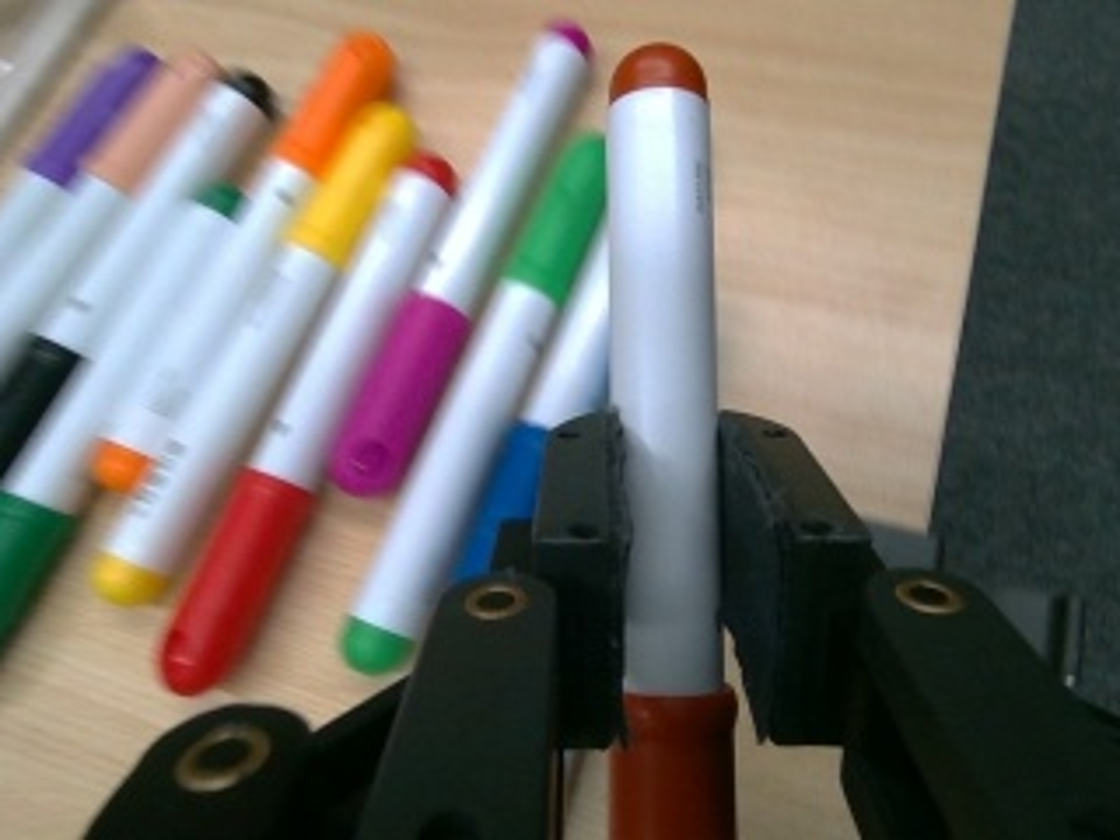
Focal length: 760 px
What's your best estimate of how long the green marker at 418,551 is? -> I'd put the green marker at 418,551 at 13.4 cm.
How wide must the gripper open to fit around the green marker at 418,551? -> I'd estimate 1.6 cm.
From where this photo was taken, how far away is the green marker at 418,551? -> About 15.8 cm from the camera.
